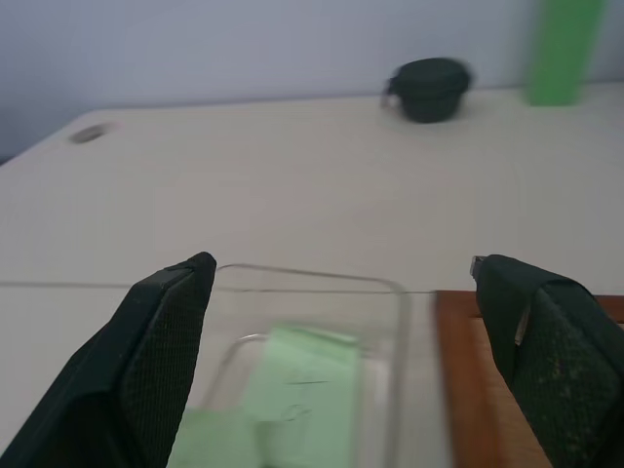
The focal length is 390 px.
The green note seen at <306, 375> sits 20.7 cm from the camera.
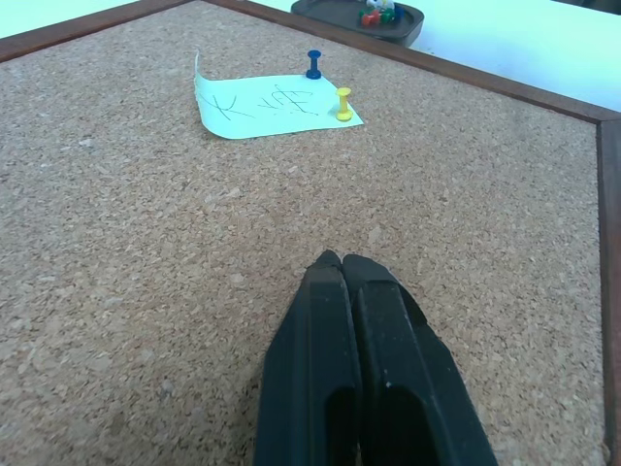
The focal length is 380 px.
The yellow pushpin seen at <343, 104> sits 16.8 cm from the camera.
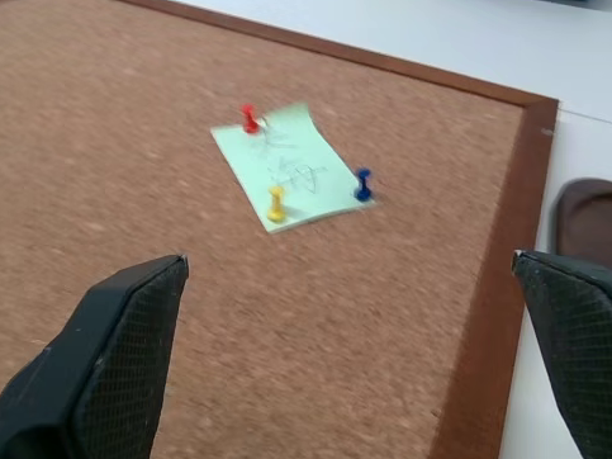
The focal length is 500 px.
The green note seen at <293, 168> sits 23.4 cm from the camera.
